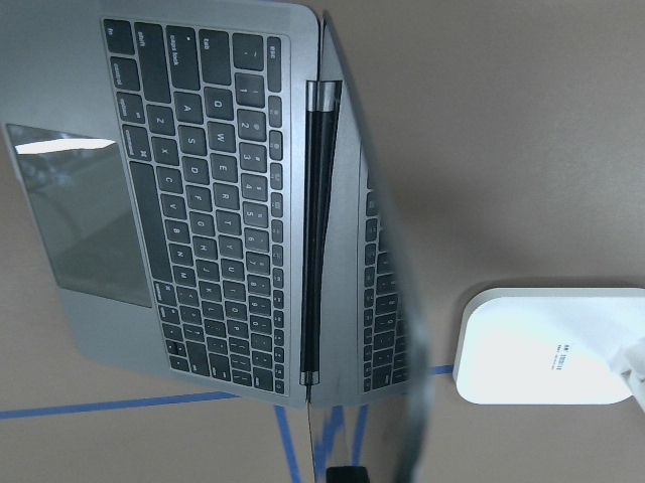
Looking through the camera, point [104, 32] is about 25.5 cm away.
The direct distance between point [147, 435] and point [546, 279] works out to 38.8 cm.
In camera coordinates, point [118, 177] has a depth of 29.7 cm.
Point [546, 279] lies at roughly 37.3 cm from the camera.
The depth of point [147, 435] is 45.0 cm.
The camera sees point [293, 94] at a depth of 25.6 cm.
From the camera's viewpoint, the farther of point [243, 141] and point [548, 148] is point [548, 148].
